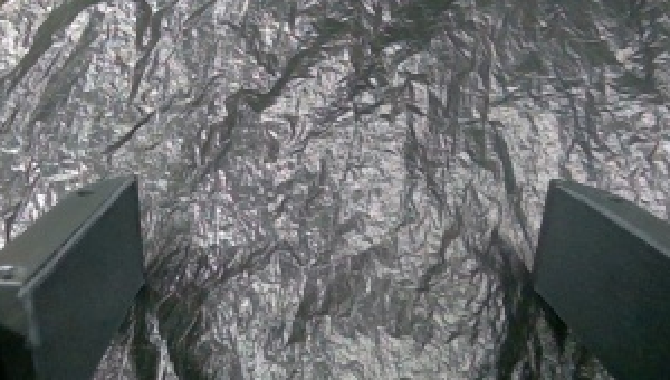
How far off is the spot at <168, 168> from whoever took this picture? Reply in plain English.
The spot at <168, 168> sits 0.109 metres from the camera.
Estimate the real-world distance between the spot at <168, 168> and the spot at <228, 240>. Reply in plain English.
Measured point to point, the spot at <168, 168> and the spot at <228, 240> are 0.023 metres apart.
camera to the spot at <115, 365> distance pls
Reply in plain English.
The range from the camera to the spot at <115, 365> is 0.080 metres.
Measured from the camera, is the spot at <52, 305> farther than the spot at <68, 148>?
no
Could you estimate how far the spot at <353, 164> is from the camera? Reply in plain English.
The spot at <353, 164> is at a depth of 0.114 metres.
